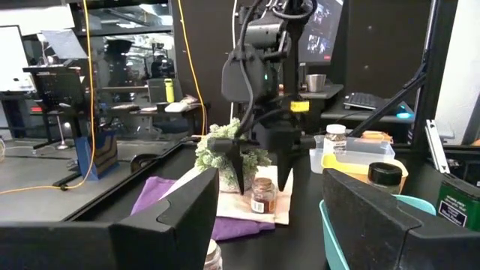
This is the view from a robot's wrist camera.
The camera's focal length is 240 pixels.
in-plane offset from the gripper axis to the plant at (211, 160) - 6.8 centimetres left / 13.5 centimetres down
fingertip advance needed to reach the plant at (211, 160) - 30.8 centimetres
